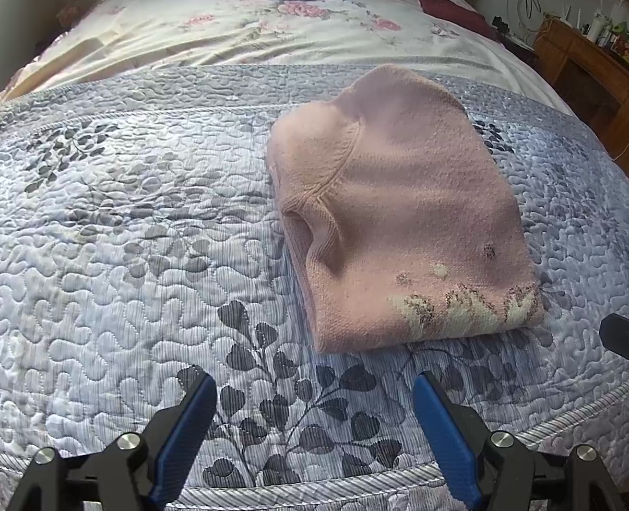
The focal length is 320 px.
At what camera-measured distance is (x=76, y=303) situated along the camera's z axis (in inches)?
8.93

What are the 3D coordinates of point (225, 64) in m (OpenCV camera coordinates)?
(-0.169, -0.373, 0.524)

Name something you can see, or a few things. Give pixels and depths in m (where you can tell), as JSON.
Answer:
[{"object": "wooden desk", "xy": [591, 71]}, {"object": "quilted blue-grey bedspread", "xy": [95, 259], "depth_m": 0.253}, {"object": "pink knitted sweater", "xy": [397, 207], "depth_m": 0.257}, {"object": "floral sheet", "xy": [261, 29], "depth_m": 0.648}]

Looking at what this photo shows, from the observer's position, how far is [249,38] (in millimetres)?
607

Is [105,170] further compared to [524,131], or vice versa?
[524,131]

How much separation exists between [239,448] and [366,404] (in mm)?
97

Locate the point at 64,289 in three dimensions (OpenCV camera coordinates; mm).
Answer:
(-231, 24, 229)

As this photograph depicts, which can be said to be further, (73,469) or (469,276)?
(469,276)

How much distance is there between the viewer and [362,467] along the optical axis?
0.189m

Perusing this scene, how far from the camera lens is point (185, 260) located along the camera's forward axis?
25.9 cm

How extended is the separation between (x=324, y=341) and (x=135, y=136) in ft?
1.244

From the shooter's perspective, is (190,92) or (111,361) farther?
(190,92)

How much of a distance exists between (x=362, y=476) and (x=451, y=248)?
19.0cm

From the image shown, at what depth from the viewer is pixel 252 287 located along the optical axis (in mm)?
254

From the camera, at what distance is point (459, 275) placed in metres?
0.237

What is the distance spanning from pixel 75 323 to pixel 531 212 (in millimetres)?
508

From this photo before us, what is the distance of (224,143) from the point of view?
14.74 inches

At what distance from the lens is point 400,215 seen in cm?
25.4
